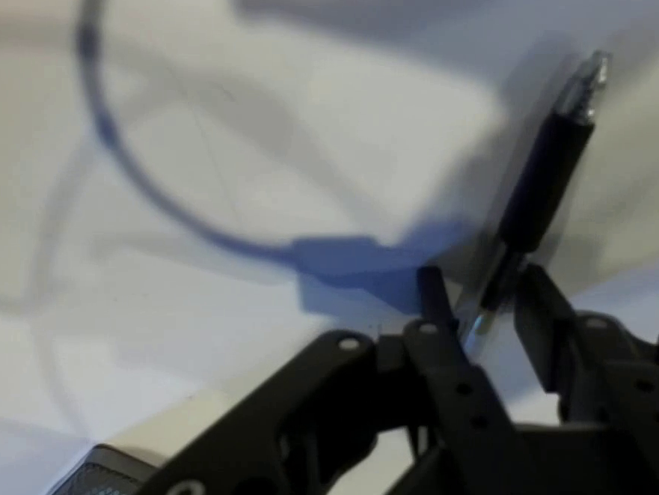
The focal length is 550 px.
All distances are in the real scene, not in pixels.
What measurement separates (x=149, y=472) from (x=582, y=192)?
0.19 m

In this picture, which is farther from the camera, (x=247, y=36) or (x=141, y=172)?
(x=141, y=172)

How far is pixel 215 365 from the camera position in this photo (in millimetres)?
194

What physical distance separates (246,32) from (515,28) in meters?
0.07

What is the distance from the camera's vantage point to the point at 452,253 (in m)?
0.16

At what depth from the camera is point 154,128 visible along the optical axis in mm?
150

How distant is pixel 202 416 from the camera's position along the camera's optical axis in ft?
0.69

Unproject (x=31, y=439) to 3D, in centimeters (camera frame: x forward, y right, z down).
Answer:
(21.9, -11.1, 7.2)

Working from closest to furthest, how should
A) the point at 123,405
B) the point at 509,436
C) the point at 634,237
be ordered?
the point at 509,436 → the point at 634,237 → the point at 123,405

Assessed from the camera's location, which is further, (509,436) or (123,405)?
(123,405)

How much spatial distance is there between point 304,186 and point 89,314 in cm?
8.5

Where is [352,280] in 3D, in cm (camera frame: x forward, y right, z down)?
(17.2, 0.7, 1.0)

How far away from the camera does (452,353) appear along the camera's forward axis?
4.50 inches

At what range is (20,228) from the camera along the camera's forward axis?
0.17 metres

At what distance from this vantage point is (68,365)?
198 mm

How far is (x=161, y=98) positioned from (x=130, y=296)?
0.07 metres

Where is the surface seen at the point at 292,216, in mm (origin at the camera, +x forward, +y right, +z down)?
(161, -11, -9)

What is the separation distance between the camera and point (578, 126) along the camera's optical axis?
0.13 meters

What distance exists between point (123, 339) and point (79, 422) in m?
0.05

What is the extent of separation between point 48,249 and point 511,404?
0.16m

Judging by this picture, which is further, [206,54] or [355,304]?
[355,304]

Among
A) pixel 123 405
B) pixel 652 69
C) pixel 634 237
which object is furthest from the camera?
pixel 123 405

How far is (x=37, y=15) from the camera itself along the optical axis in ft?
0.45
